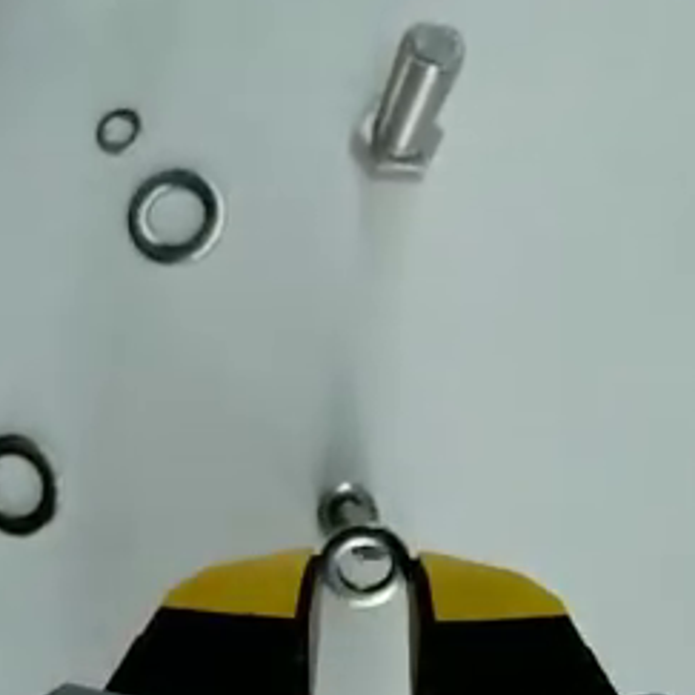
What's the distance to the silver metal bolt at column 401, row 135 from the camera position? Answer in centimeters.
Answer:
20.2
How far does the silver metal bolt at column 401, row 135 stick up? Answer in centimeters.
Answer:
6.6
